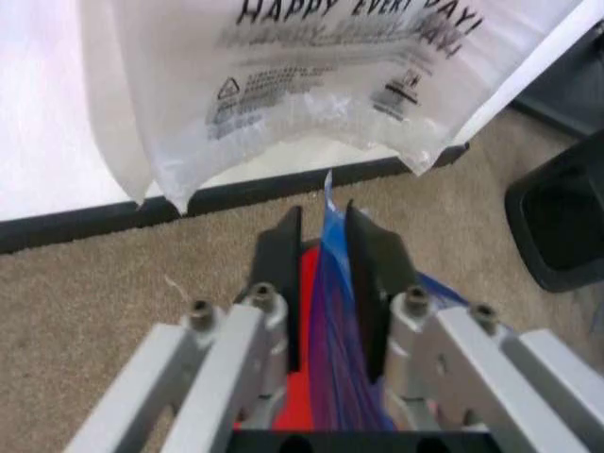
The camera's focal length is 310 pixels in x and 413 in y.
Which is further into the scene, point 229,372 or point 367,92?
Point 367,92, it's more distant.
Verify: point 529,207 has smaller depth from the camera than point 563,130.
Yep
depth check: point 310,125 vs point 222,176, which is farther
My answer is point 222,176.
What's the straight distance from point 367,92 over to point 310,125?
Roughly 6.5 cm in a straight line.
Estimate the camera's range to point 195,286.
44.4 cm.
